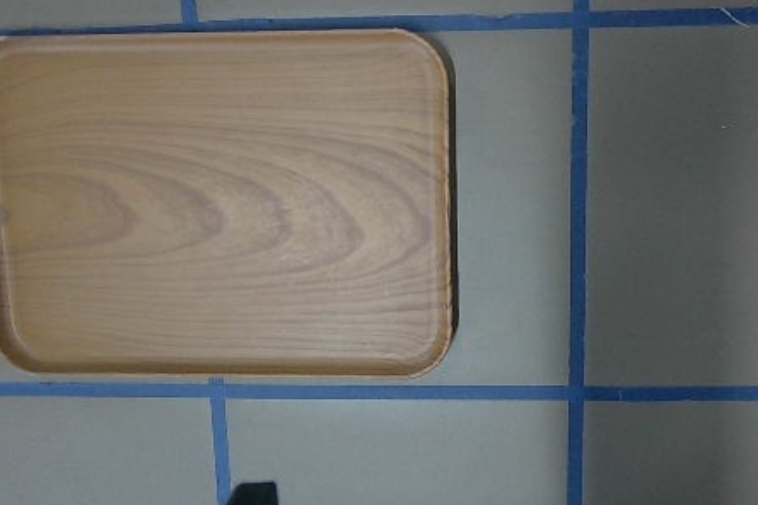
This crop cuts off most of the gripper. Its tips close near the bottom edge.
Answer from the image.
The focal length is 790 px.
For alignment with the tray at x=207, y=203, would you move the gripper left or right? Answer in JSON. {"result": "left"}
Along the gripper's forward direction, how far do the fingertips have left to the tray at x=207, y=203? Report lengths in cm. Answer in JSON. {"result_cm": 35.8}
